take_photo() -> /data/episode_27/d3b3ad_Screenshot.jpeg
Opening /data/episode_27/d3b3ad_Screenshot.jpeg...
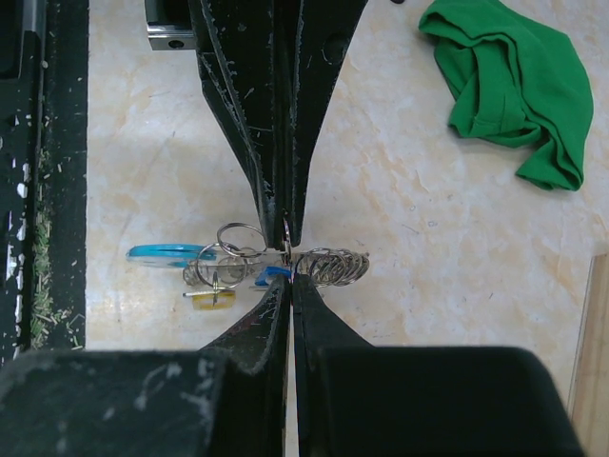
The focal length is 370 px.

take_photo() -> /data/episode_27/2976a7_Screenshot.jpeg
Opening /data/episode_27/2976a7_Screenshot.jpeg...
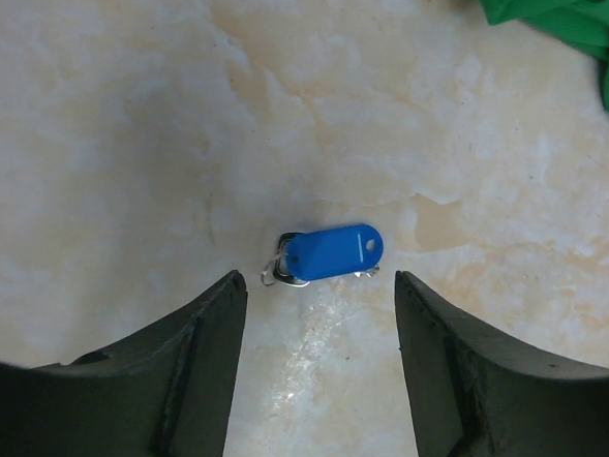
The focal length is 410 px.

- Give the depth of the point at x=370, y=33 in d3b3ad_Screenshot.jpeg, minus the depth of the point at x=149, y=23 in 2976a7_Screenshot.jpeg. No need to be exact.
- 25 centimetres
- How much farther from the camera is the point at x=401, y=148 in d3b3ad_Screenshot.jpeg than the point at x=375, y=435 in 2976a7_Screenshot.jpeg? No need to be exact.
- 17 centimetres
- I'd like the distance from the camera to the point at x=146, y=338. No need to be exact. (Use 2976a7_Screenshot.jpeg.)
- about 9 centimetres
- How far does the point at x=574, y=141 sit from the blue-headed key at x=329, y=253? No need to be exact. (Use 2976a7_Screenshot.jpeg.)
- about 16 centimetres
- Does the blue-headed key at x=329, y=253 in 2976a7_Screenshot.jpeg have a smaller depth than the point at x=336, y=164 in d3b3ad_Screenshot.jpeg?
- yes
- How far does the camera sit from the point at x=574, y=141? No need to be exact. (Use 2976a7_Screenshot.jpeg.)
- about 23 centimetres
